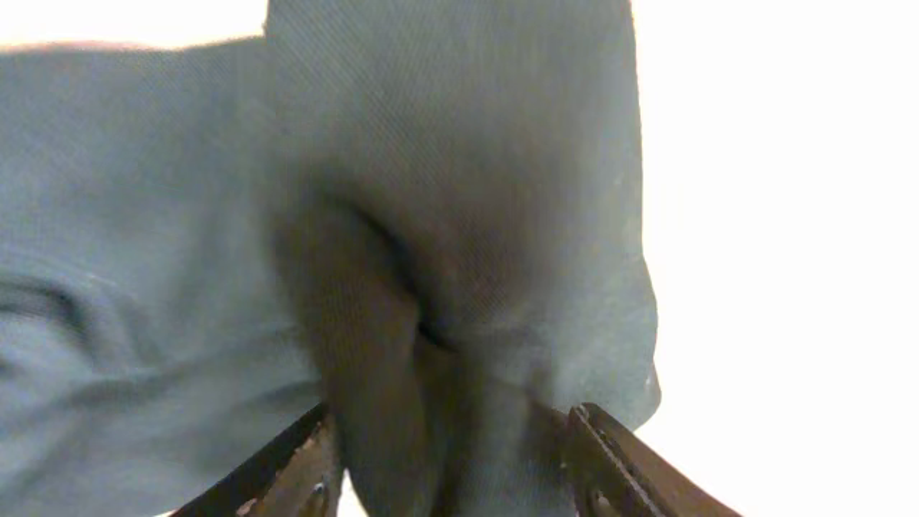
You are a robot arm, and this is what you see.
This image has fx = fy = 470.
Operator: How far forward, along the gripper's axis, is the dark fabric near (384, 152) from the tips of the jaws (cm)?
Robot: 3.8 cm forward.
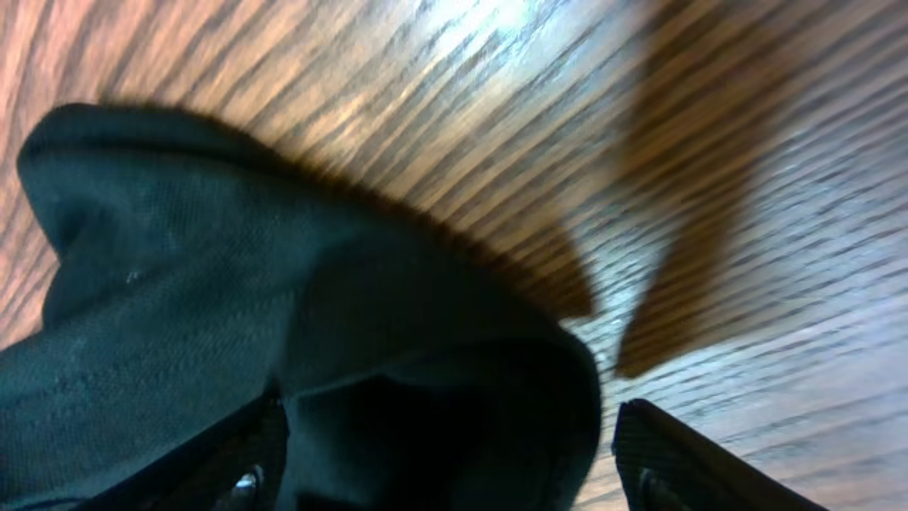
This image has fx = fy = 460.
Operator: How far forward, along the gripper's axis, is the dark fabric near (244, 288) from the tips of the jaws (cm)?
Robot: 2.0 cm forward.
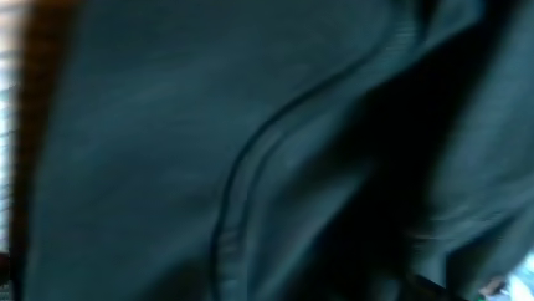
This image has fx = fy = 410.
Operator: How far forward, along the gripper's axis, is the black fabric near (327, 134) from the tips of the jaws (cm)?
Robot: 3.6 cm forward.
